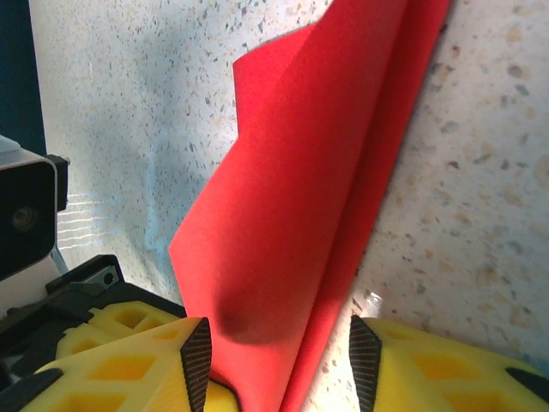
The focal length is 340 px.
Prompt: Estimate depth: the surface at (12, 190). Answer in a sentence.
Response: The surface at (12, 190) lies at roughly 0.112 meters from the camera.

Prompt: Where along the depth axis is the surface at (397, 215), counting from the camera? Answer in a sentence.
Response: The estimated depth of the surface at (397, 215) from the camera is 0.086 meters.

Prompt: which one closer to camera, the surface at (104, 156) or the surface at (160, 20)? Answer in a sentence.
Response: The surface at (104, 156) and the surface at (160, 20) differ in depth, and the closer of them is the surface at (160, 20).

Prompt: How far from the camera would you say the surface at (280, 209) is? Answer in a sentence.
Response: The surface at (280, 209) sits 0.095 meters from the camera.

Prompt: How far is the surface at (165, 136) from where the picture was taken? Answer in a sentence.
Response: In camera coordinates, the surface at (165, 136) has a depth of 0.188 meters.

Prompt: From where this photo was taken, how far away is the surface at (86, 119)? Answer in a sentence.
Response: Relative to the camera, the surface at (86, 119) sits at a depth of 0.325 meters.

